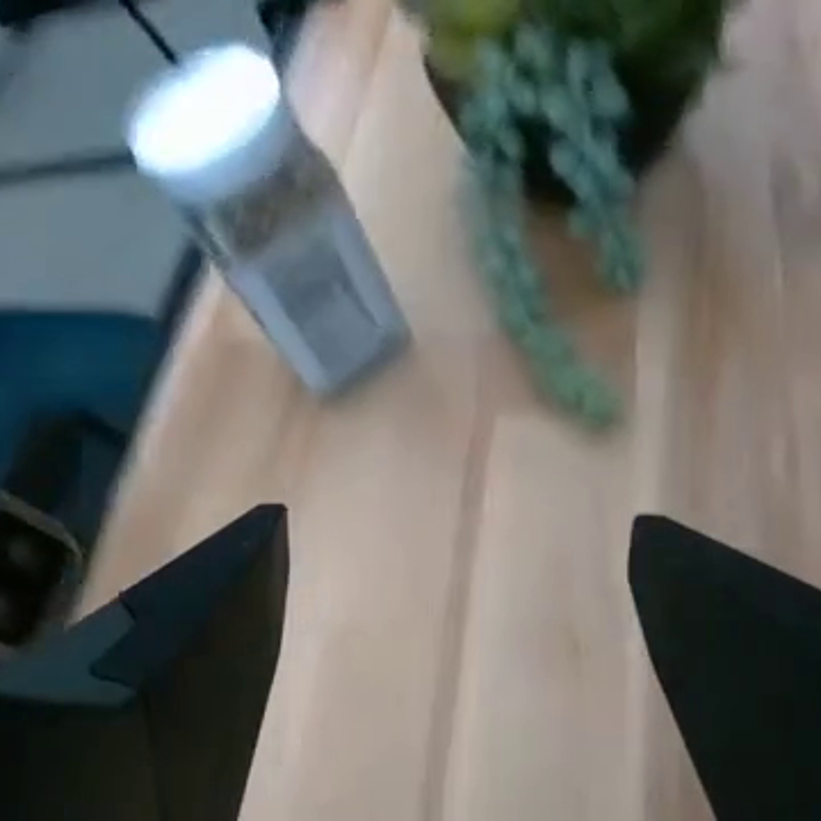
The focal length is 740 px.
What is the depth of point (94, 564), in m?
0.263
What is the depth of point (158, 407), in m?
0.295
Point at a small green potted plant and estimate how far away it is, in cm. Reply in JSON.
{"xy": [562, 137], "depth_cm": 22.5}
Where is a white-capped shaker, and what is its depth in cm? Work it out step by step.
Location: (261, 217)
Endpoints: (208, 255), (338, 179)
Span in the image = √((338 − 208)² + (255 − 179)²) = 151 px
Real span ≈ 4.2 cm
Depth = focal length × real span ÷ span in the image = 740 × 4.2 ÷ 151 = 20.6 cm
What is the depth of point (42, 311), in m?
0.670
